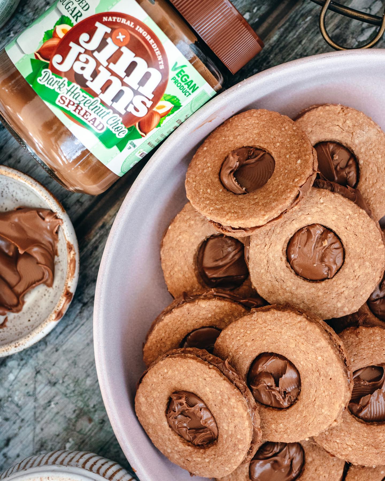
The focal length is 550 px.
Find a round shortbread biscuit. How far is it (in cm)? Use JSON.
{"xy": [306, 360], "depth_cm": 24.2}
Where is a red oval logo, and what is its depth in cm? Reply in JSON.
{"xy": [114, 63], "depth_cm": 23.3}
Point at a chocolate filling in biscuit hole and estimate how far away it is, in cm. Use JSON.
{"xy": [315, 253], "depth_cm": 24.8}
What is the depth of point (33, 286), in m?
0.299
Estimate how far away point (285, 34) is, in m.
0.287
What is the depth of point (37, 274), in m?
0.298
